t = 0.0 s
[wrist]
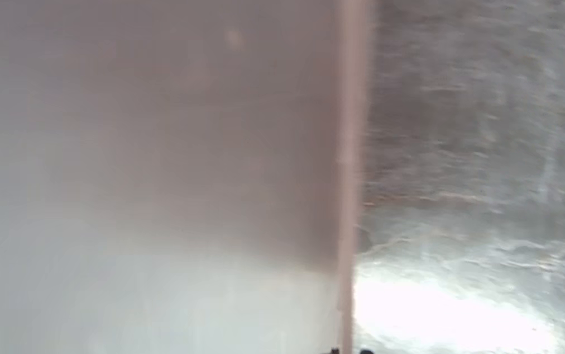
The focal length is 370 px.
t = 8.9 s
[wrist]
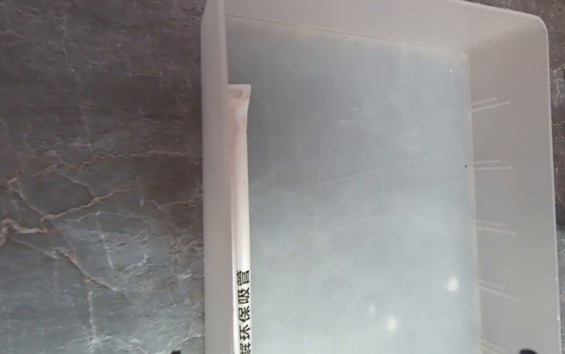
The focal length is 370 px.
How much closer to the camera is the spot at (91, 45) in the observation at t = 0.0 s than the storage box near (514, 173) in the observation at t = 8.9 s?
0.073 m.

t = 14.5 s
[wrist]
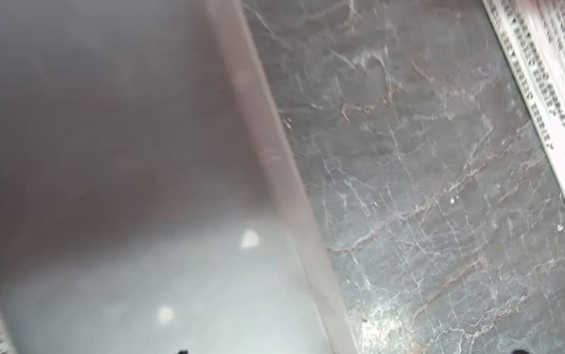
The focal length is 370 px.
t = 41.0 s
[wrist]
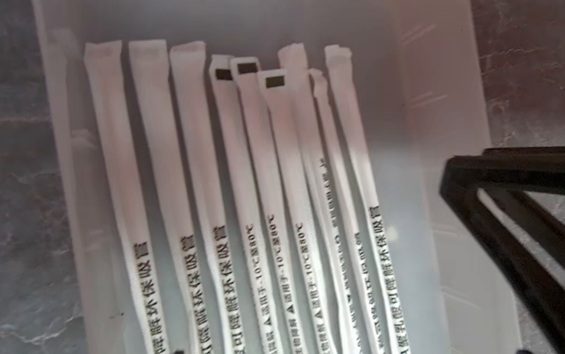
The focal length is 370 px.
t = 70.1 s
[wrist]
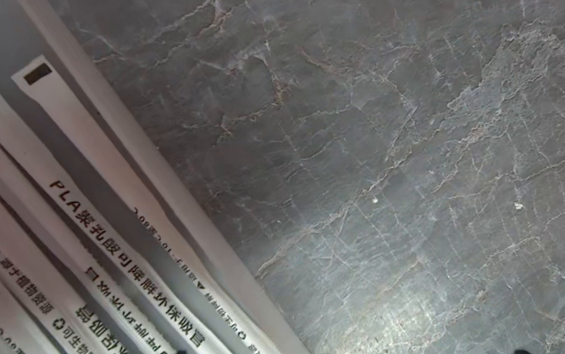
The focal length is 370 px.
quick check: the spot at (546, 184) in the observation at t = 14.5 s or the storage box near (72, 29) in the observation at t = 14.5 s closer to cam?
The storage box near (72, 29) in the observation at t = 14.5 s.

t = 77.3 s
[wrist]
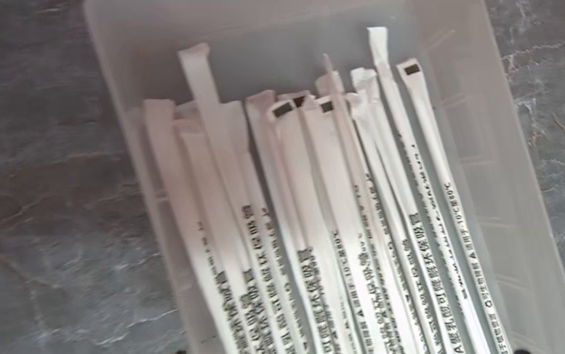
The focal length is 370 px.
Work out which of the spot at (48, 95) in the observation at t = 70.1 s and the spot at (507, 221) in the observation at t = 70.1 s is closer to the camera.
The spot at (48, 95) in the observation at t = 70.1 s.

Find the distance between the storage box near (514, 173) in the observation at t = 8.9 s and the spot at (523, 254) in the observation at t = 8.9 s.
0.043 m.

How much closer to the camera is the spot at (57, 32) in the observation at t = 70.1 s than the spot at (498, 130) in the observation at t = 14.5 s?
0.046 m.

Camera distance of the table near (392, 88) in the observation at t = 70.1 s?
0.208 m.

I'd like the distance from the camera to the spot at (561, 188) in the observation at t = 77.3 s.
0.239 m.

